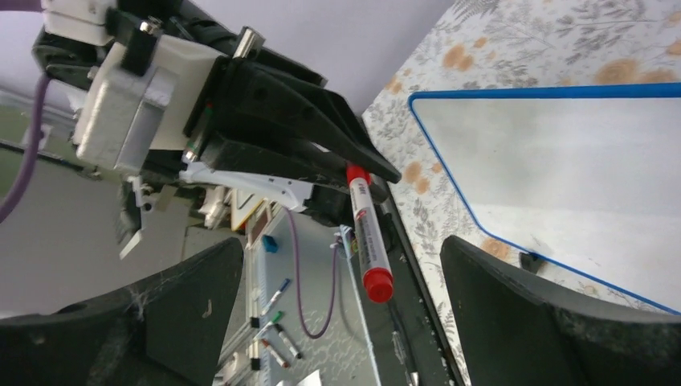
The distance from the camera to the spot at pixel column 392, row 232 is 0.60 m.
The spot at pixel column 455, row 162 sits 0.36 m from the camera.
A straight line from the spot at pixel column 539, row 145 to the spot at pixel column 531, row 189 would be 0.07 m long.
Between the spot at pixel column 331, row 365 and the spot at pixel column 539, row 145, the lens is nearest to the spot at pixel column 539, row 145.
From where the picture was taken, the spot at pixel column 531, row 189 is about 0.31 m away.
